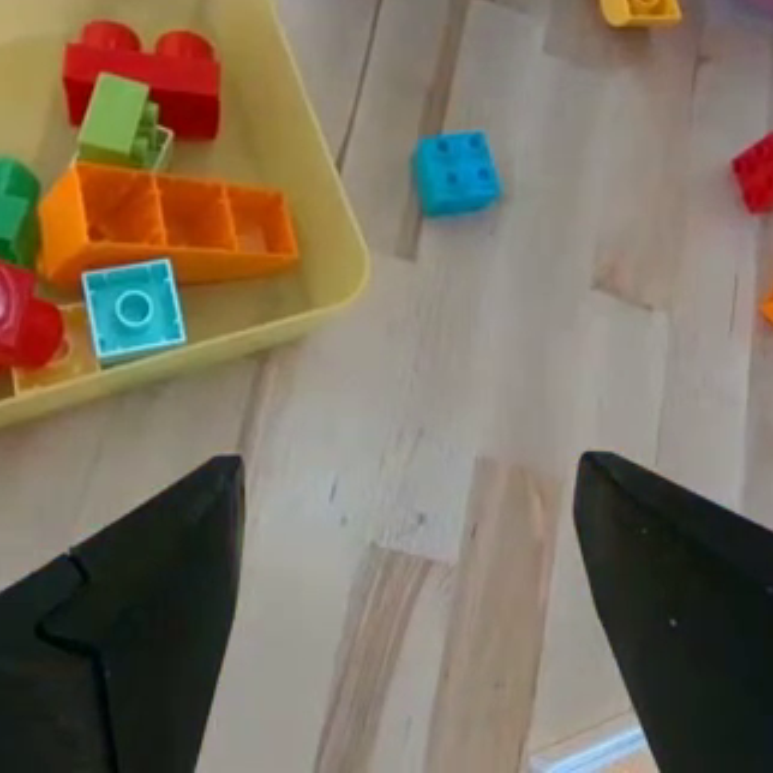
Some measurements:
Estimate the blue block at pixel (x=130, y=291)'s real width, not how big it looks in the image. approx. 3.2 centimeters
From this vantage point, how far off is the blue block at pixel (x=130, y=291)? approx. 28.8 centimeters
